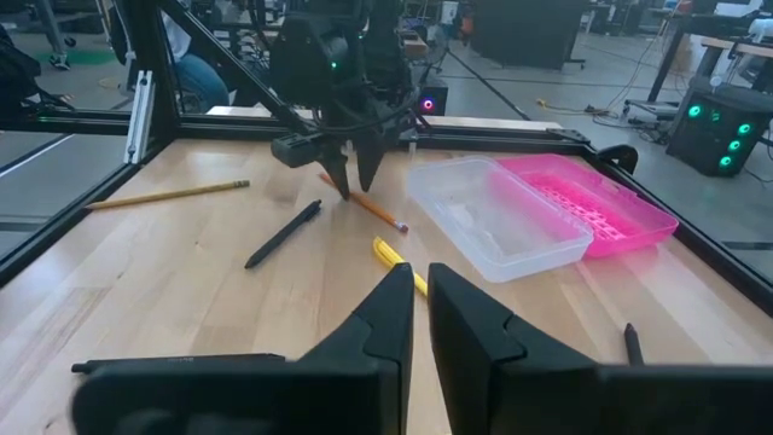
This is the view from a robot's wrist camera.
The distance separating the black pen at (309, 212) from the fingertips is 37.5 cm.
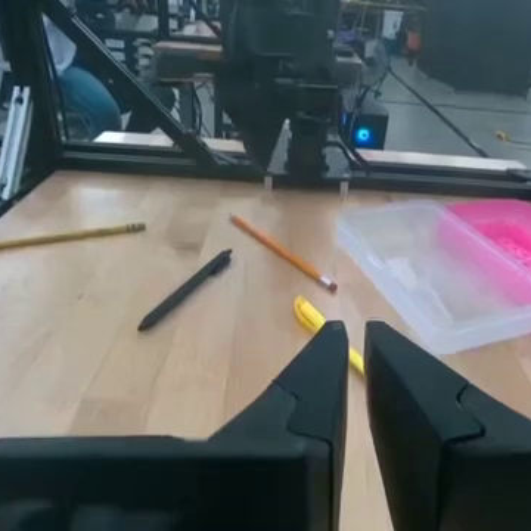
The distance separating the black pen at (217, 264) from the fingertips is 37.6 cm.
